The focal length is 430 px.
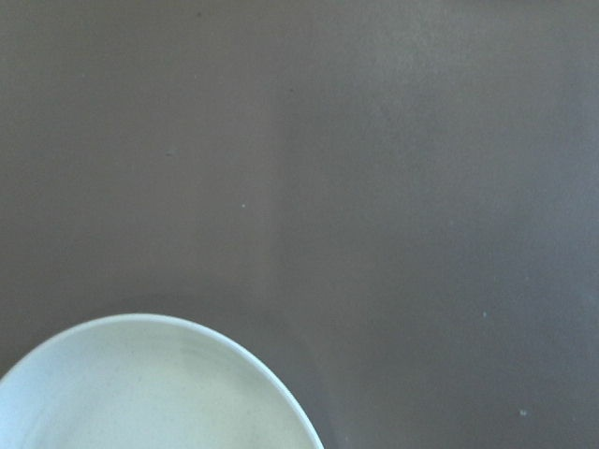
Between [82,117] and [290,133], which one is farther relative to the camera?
[82,117]

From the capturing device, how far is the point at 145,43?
28.2cm

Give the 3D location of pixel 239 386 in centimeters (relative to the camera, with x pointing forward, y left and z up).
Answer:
(21.4, 3.0, -8.1)

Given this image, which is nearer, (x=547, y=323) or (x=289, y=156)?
(x=547, y=323)

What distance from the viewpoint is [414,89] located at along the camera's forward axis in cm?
24.0

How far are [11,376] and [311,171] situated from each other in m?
0.19

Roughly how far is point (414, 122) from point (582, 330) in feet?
0.43

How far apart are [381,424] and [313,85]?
7.27 inches

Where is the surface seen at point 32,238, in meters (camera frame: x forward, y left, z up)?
(0.267, 0.166, -0.010)

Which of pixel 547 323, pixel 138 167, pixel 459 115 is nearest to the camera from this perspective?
pixel 547 323

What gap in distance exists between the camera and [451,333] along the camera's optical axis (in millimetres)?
210

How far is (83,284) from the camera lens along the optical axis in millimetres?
253

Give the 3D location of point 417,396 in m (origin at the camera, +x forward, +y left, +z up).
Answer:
(0.206, -0.056, -0.083)

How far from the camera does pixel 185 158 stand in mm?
258

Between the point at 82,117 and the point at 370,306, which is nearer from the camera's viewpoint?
the point at 370,306

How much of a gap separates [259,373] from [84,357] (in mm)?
94

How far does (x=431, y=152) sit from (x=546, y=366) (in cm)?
11.6

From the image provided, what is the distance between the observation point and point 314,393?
21.6 cm

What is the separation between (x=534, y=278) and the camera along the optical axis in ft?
0.68

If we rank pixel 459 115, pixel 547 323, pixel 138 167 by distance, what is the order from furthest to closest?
pixel 138 167 → pixel 459 115 → pixel 547 323

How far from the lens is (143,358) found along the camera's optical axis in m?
0.22

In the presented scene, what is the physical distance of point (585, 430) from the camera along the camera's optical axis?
19.0cm

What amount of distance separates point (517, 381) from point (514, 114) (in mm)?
133
